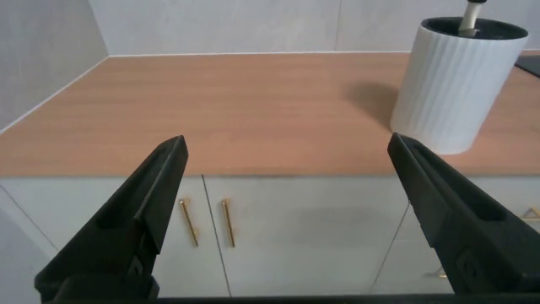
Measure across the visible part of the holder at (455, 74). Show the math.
True size ≈ 15.1 cm
Edge pixels: (411, 51), (496, 96)
Size in pixels = √((496 − 411)² + (96 − 51)²) = 96 px
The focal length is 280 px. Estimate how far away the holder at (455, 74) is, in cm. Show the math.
Distance = focal length × true size ÷ size in pixels = 280 × 15.1 ÷ 96 = 44.0 cm
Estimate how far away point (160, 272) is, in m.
0.754
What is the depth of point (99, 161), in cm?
49.1
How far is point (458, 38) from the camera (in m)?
0.393
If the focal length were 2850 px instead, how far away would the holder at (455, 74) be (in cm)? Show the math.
Distance = focal length × true size ÷ size in pixels = 2850 × 15.1 ÷ 96 = 448.3 cm
